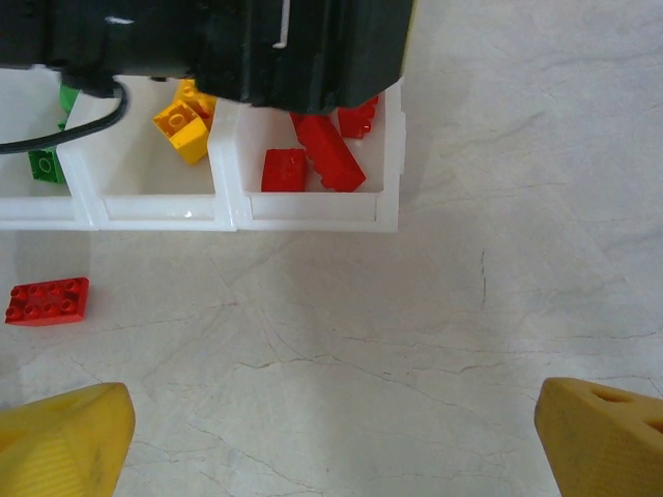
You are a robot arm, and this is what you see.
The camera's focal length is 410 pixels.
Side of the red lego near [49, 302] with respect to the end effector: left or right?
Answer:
Left.
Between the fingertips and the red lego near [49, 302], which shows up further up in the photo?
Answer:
The red lego near [49, 302].
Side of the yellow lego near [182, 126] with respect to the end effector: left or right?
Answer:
Left.
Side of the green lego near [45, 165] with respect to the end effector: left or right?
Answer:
Left.
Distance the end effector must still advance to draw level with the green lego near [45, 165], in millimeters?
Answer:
307 mm.
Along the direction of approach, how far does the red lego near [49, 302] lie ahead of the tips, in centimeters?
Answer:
19.6 cm.
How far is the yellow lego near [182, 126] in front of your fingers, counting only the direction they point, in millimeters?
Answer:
284 mm.
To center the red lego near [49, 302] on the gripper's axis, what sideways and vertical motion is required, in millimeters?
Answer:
Left by 219 mm, down by 104 mm.
